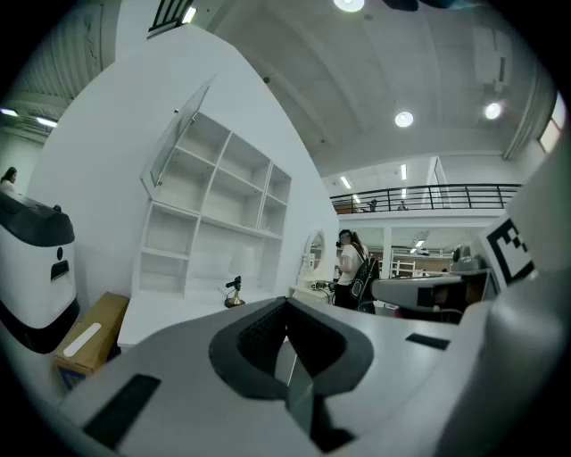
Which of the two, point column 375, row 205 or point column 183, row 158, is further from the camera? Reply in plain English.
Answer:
Looks like point column 375, row 205.
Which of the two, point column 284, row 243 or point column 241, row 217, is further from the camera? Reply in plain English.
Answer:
Looks like point column 284, row 243.
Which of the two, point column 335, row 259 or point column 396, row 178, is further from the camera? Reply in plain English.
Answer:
Looks like point column 396, row 178.
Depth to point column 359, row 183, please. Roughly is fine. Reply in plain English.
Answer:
About 6.6 m from the camera.
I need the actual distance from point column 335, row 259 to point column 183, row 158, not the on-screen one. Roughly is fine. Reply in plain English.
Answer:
Roughly 3.6 m.
